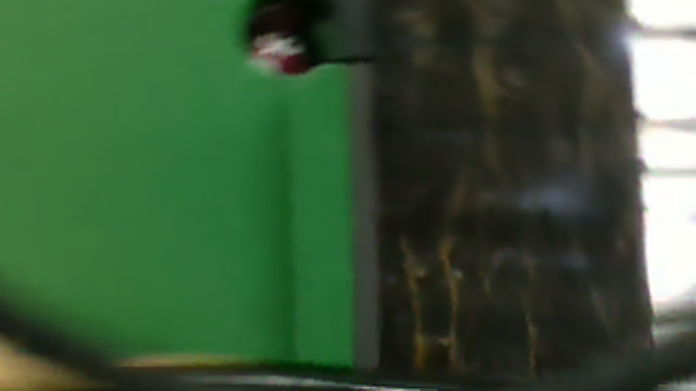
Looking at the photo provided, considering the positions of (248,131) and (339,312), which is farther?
(248,131)

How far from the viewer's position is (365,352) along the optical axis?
0.337 m

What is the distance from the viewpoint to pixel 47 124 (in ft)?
1.184

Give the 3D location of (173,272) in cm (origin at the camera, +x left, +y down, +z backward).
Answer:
(6.1, 2.7, -35.6)

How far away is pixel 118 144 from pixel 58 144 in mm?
20

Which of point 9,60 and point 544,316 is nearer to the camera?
point 9,60

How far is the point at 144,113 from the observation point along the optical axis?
0.361m

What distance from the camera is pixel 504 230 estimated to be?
408mm

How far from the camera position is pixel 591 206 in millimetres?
409

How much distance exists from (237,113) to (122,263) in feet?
0.216

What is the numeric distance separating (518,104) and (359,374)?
5.65 inches

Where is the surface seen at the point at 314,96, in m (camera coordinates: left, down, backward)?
(0.011, -0.034, -0.344)

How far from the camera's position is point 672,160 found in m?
0.414

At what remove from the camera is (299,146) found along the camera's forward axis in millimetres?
343

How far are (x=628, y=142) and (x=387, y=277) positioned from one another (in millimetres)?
116

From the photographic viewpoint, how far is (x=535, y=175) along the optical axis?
41.0 cm

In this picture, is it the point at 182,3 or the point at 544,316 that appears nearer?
the point at 182,3

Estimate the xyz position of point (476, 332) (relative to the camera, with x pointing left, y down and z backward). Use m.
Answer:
(-0.052, 0.056, -0.405)

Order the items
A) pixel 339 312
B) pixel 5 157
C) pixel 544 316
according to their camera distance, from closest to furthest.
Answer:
pixel 339 312 → pixel 5 157 → pixel 544 316

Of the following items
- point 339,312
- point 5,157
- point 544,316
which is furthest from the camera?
point 544,316

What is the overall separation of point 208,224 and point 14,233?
0.216ft

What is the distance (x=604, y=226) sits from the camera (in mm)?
408

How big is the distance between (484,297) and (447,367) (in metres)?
0.032
